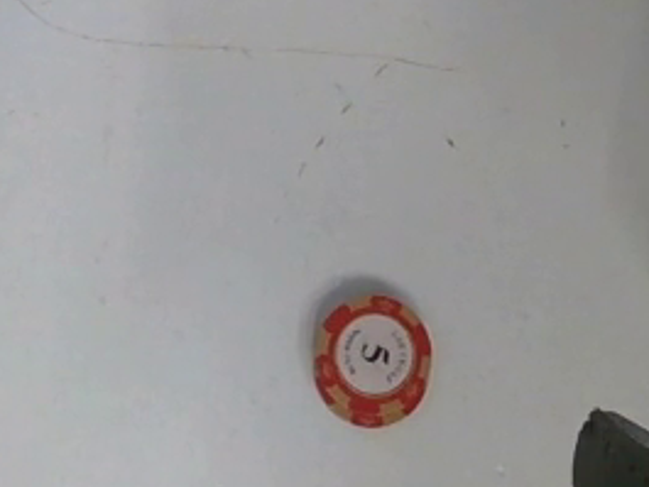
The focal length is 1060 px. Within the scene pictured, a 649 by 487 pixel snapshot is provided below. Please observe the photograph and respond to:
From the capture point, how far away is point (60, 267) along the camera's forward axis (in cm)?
33.3

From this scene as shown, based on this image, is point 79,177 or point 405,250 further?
point 405,250

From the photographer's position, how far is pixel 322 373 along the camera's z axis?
0.346 metres

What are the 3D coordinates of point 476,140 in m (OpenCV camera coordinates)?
(0.052, -0.035, 0.375)

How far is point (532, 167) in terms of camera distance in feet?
1.246

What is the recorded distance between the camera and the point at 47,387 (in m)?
0.328

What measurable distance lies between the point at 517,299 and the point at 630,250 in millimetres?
48

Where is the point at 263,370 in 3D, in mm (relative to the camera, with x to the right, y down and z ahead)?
(-21, 42, 346)

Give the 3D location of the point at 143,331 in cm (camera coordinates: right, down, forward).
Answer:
(-5.9, 2.9, 33.8)

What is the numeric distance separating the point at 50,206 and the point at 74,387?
58mm

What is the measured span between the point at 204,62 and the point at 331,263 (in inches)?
3.12

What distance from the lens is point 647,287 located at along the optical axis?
386mm

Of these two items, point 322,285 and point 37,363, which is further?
point 322,285

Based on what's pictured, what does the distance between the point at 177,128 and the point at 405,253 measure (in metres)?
0.088

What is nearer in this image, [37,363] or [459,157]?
[37,363]

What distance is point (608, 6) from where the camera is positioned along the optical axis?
39.5cm

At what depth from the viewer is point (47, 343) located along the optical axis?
329 millimetres

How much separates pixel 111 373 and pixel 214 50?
0.113 metres

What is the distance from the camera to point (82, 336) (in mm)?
332

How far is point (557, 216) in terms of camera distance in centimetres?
38.0

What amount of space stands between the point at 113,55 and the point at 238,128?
1.86 inches
